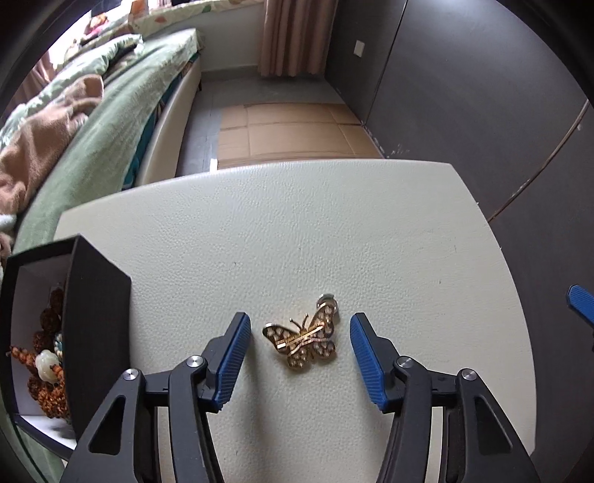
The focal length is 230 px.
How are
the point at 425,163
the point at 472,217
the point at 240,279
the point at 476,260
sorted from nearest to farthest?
the point at 240,279, the point at 476,260, the point at 472,217, the point at 425,163

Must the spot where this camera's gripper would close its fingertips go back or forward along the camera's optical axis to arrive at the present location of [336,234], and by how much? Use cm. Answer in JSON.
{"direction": "forward", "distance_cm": 2.5}

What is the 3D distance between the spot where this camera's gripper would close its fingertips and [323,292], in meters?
0.022

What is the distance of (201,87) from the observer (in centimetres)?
107.2

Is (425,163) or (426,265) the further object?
(425,163)

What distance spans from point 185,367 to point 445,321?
160 mm

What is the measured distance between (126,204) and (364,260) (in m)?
0.196

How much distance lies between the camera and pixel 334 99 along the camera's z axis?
3.582ft

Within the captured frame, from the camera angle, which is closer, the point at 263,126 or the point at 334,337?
the point at 334,337

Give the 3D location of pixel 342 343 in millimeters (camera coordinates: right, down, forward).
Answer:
(25, 50, 125)

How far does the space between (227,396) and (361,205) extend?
15.4cm

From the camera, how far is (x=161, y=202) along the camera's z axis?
153 millimetres

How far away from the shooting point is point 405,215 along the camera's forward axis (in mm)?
170

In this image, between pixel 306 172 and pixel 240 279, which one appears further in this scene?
pixel 306 172

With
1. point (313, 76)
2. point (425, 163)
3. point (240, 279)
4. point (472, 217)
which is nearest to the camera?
point (240, 279)

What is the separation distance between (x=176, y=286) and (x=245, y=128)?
0.979 m

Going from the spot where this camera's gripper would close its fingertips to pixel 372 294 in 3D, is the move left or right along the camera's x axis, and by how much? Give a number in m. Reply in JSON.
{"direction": "right", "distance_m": 0.048}

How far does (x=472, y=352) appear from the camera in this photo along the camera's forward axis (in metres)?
0.125

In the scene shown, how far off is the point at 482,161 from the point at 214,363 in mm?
691

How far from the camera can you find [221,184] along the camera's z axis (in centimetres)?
16.5

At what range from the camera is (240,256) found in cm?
14.2

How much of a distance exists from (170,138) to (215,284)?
663mm

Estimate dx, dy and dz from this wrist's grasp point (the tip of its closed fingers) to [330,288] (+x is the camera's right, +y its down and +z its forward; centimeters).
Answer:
(2.0, -1.6, 0.8)

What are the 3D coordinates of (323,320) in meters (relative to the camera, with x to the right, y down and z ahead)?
(0.013, 0.034, 0.123)

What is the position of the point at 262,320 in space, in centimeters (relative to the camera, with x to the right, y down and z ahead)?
(-2.1, 3.6, 12.7)

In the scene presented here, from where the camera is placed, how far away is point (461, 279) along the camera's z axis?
5.88 inches

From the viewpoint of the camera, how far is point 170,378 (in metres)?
0.063
